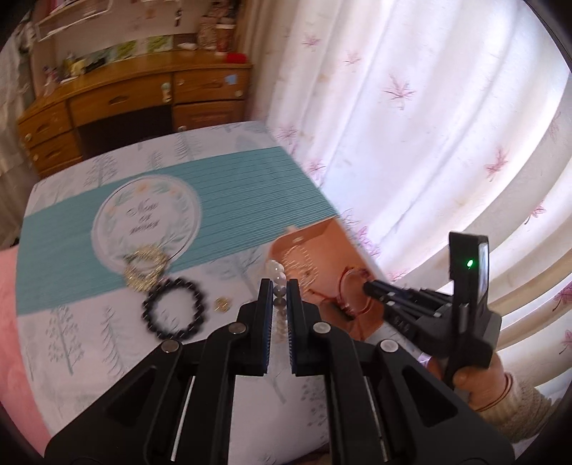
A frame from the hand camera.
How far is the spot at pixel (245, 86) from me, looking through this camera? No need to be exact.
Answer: 86 cm
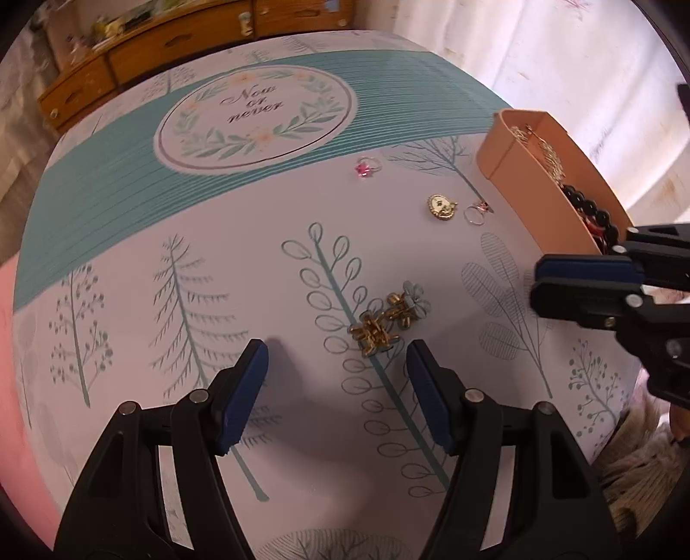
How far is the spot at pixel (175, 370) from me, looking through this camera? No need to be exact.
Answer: 12 cm
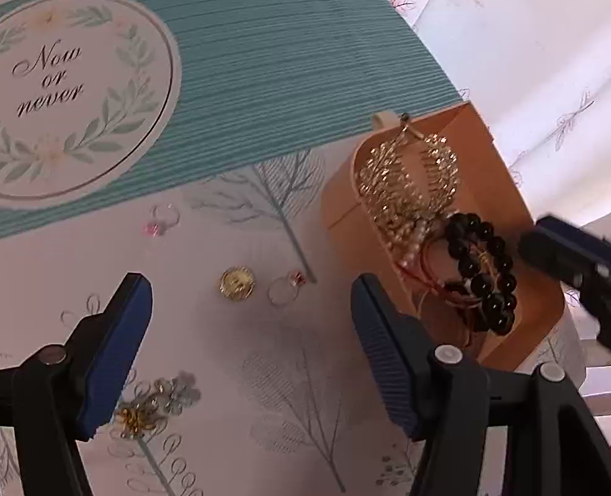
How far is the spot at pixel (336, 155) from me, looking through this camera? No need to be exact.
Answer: 27 cm
